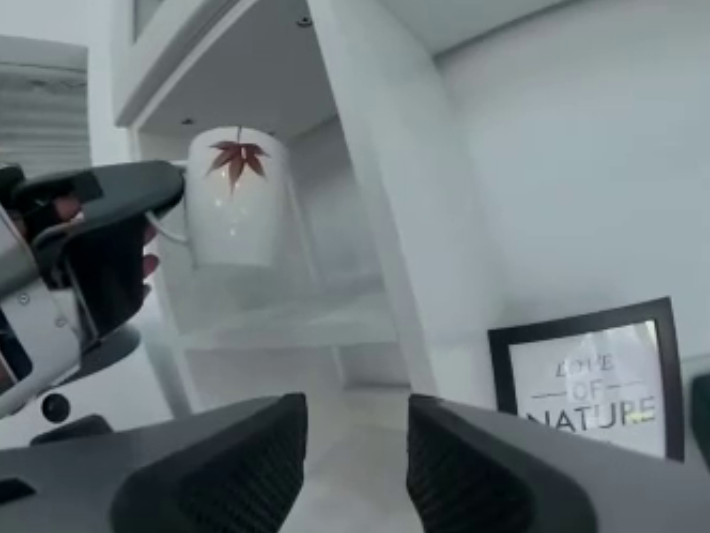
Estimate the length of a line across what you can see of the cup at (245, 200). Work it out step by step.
Actual size ≈ 6.8 cm
Edges: (186, 190), (285, 207)
Size in the image = √((285 - 186)² + (207 - 190)²) = 100 px
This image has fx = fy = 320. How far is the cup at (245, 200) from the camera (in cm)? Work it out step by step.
Distance = focal length · actual size / size in the image = 320 · 6.8 / 100 = 21.8 cm
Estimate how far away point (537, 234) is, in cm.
33.7
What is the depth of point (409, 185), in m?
0.193
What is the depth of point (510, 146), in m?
0.345
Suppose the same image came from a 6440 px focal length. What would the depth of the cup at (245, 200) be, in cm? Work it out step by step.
Distance = focal length · actual size / size in the image = 6440 · 6.8 / 100 = 437.9 cm
